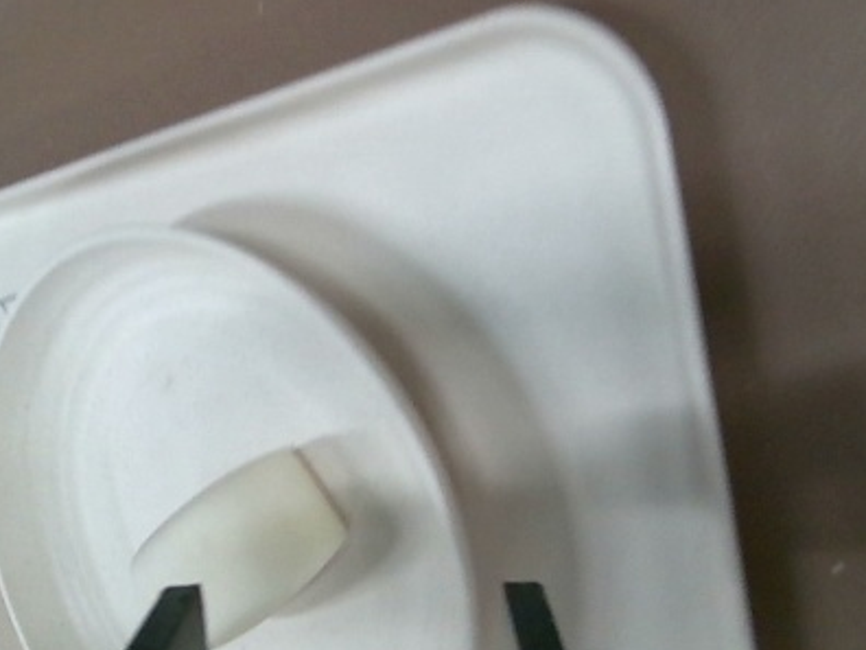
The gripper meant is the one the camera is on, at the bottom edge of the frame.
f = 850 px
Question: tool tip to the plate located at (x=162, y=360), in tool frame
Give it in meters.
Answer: Left: 0.069 metres, up: 0.031 metres, forward: 0.122 metres

